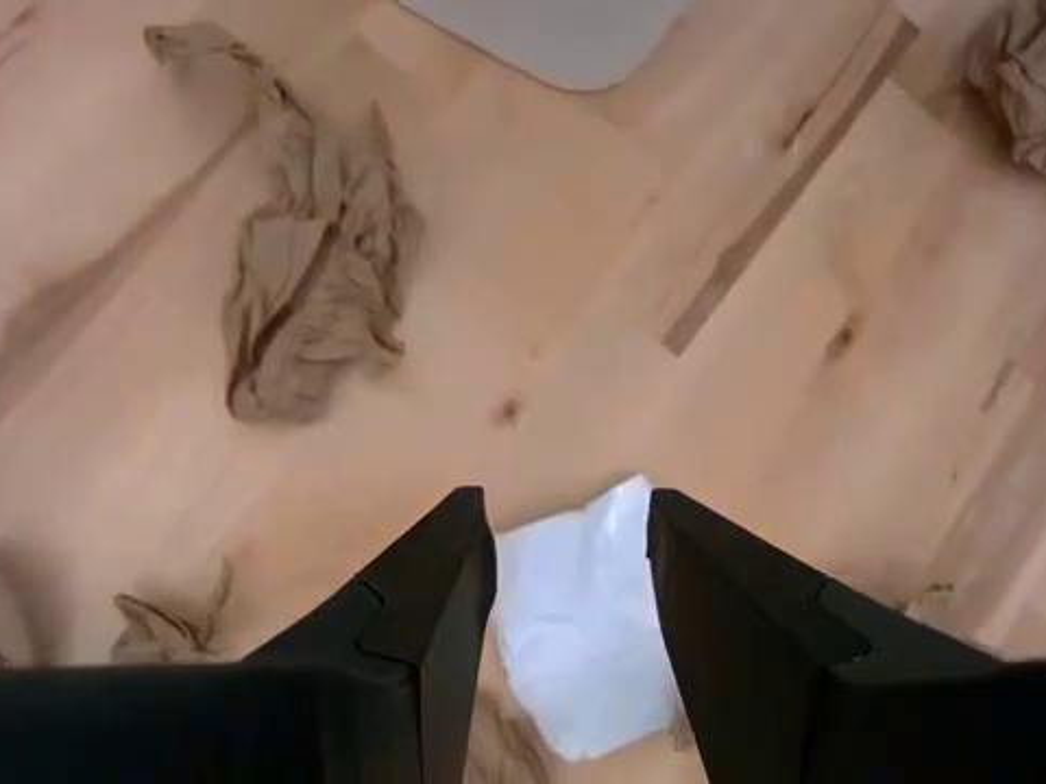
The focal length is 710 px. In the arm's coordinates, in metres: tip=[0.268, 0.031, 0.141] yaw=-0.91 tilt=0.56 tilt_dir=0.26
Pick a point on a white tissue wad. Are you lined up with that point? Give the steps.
White tissue wad: at (567, 610)
Spot straight below the gripper: (442, 517)
Error right in the picture ≈ 0.043 m
Error up in the picture ≈ -0.032 m
Picture right, in the arm's axes = (cos(yaw), sin(yaw)) = (cos(-0.91), sin(-0.91)) = (0.614, -0.790)
Picture up, in the arm's axes = (-sin(yaw), cos(yaw)) = (0.790, 0.614)
Move = error right × picture right + error up × picture up = 0.043 × (0.614, -0.790) + (-0.032) × (0.790, 0.614) = (0.001, -0.054) m
Goal = tip + move = (0.268, 0.031) + (0.001, -0.054) = (0.269, -0.023) m
Distance to move = √(0.001² + (-0.054)²) = 0.054 m
Lined up (within 0.02 m)? 0.054 ≥ 0.02, so no
